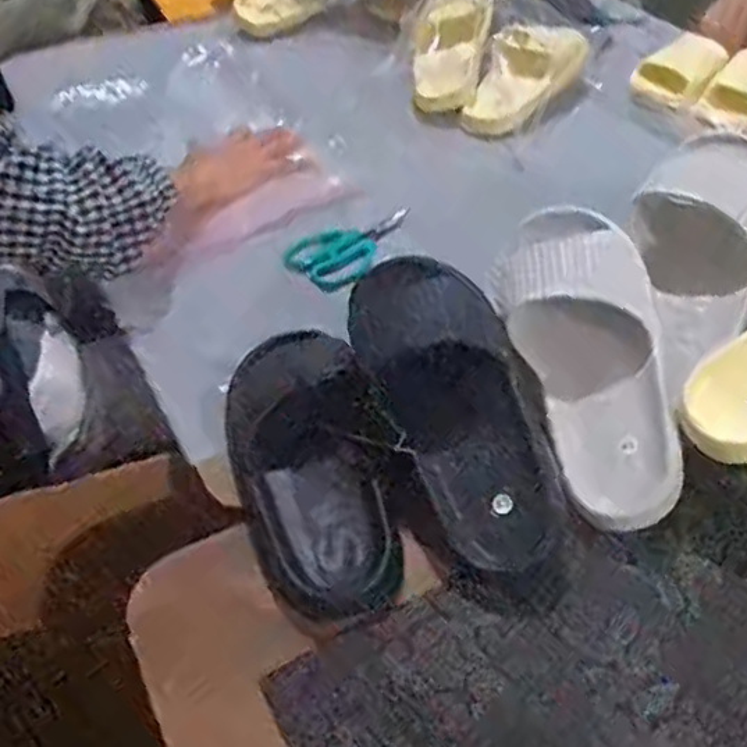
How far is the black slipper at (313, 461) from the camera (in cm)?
62.1
